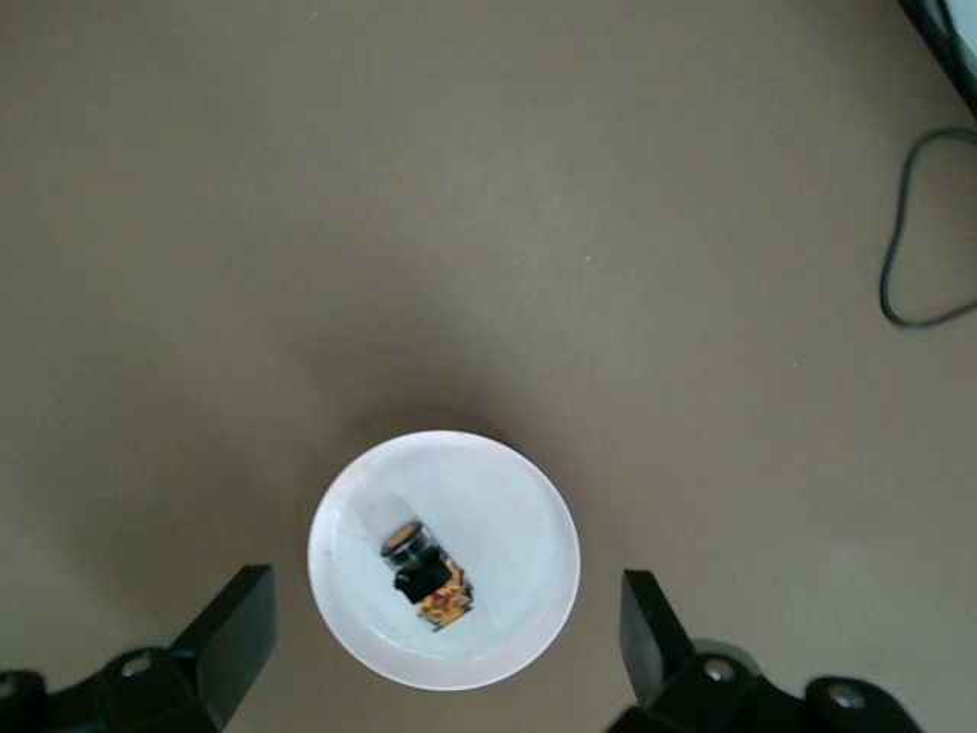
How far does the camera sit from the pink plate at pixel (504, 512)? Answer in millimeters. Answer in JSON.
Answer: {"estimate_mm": 414}
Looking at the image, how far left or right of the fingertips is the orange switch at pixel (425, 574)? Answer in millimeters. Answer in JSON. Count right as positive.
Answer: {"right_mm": -32}
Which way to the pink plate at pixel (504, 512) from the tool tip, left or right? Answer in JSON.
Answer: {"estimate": "right"}
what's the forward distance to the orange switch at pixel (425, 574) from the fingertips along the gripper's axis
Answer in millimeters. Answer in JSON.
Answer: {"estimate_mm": 217}
